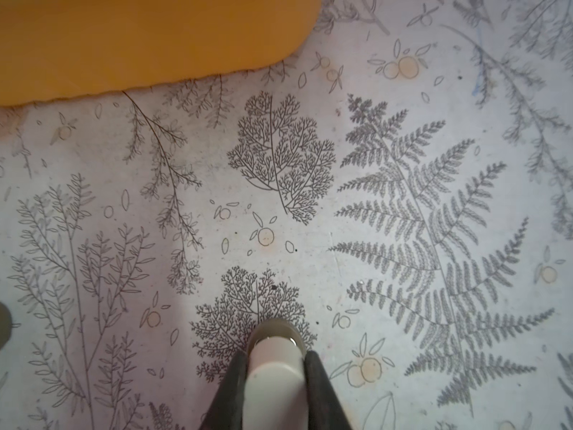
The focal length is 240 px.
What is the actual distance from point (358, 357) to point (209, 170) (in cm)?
12.2

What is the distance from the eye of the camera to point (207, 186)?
0.13 meters

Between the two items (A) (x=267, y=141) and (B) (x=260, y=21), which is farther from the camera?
(A) (x=267, y=141)

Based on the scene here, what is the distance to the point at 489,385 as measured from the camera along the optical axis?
0.383 ft

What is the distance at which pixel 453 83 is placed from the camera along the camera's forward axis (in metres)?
0.14

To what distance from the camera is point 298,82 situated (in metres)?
0.14

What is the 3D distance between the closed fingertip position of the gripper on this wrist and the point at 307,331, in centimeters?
3.4

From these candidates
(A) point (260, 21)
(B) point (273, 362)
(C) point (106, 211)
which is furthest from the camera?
(C) point (106, 211)

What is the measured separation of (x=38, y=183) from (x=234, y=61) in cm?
13.2

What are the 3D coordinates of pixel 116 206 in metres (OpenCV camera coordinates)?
(-0.097, -0.004, 0.133)

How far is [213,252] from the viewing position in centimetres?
12.9

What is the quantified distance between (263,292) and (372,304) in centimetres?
5.7

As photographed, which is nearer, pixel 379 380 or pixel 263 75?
pixel 379 380

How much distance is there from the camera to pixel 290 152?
0.450ft

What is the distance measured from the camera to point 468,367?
118 mm

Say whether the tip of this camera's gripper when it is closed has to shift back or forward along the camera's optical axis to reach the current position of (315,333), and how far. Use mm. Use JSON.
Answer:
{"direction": "forward", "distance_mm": 30}

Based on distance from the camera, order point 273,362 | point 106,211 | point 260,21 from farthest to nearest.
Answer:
point 106,211 → point 260,21 → point 273,362

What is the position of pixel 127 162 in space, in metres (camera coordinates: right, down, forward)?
(-0.093, -0.028, 0.138)

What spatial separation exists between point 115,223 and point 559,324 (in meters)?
0.24

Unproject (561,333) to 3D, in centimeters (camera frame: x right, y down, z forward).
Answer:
(13.4, 5.4, 12.1)

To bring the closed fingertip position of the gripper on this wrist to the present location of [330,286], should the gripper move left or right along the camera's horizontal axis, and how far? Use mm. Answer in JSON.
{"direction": "right", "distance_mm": 27}

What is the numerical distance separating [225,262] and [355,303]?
7.1 centimetres

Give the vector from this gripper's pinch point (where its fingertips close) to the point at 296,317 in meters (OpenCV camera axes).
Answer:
(0.009, -0.005, 0.031)

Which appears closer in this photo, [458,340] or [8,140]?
[458,340]

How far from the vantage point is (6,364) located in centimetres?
12.0

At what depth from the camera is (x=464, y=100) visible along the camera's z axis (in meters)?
0.14

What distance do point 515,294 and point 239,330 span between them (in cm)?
14.1
